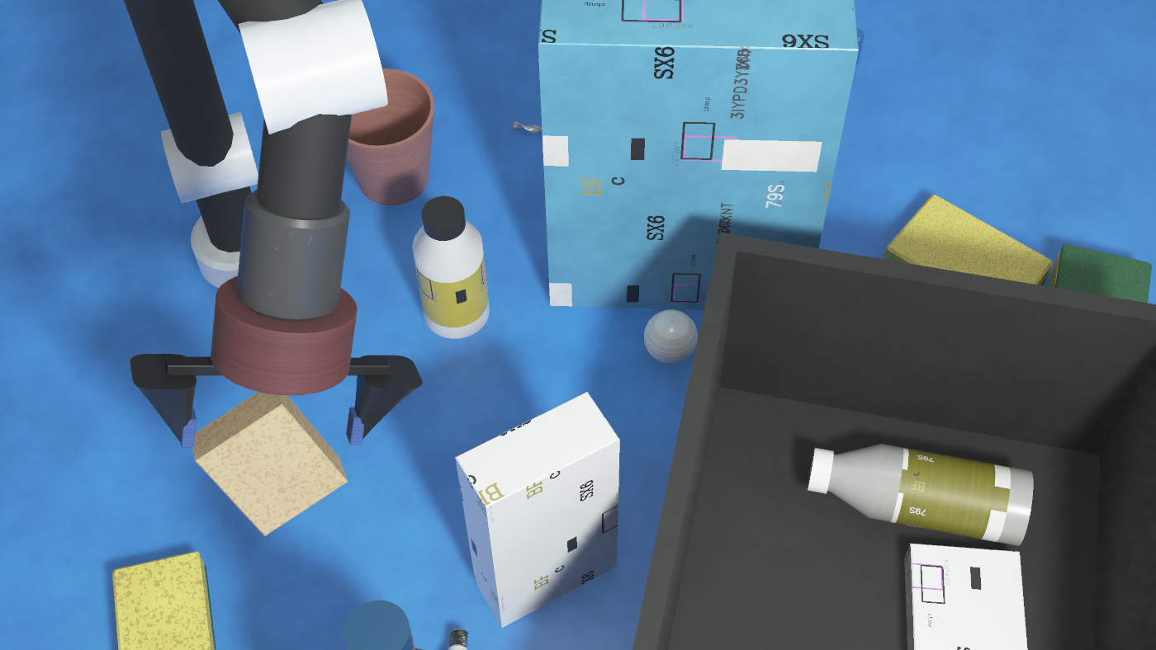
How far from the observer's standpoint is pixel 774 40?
924 millimetres

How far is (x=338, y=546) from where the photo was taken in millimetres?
1047

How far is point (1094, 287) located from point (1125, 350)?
0.159m

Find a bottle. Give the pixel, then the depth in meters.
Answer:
[929, 490], 1.009 meters

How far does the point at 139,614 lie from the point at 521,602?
25.1cm

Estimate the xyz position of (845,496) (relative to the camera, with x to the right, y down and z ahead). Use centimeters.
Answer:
(18.2, 11.7, 103.0)

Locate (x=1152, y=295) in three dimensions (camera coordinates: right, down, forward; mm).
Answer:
(440, -22, 1158)

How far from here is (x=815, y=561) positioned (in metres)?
1.034

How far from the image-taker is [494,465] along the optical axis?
0.881m

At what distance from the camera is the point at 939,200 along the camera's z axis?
118.1 cm

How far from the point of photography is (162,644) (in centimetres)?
98.3

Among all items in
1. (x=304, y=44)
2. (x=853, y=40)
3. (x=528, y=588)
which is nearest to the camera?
(x=304, y=44)

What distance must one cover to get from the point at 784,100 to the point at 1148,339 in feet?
0.905

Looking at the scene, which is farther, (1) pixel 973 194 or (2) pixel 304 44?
(1) pixel 973 194

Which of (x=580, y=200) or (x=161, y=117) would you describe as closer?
(x=580, y=200)

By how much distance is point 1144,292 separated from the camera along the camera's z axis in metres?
1.118

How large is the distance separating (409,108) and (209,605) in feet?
1.387

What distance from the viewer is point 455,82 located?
129.0 centimetres
